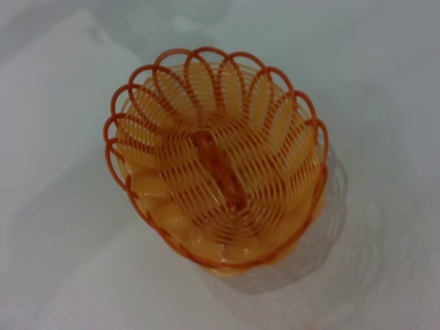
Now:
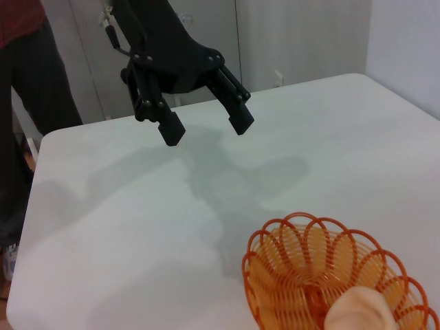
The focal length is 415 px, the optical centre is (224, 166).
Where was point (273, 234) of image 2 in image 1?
[146, 86]
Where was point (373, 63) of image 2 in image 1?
out of view
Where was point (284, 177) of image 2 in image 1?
[168, 15]
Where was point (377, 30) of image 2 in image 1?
out of view
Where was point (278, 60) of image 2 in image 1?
out of view
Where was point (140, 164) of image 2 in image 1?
out of view
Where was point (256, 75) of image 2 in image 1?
out of view
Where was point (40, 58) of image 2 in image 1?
out of view
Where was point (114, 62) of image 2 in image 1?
out of view
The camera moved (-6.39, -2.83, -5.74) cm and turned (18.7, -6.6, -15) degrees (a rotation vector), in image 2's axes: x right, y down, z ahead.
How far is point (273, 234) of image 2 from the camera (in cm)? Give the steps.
Match in image 1: (146, 86)
Lens distortion: small
Corrected for the turn = (146, 86) rotated by (-18.7, 6.6, 15) degrees = (200, 211)
Shift in x = 200 − 273 = -73 px
Pixels from centre = 200 − 224 = -24 px
Depth = (focal length × move right − pixels from centre × move ahead) / shift = (415 × (-6.39) − (-24) × (-5.74)) / (-73) = (-2651.85 − 137.76) / (-73) = -2789.61 / (-73) = 38.2 cm
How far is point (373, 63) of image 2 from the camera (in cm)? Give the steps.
Match in image 1: out of view, so can't triangulate
Depth ≈ 82.1 cm
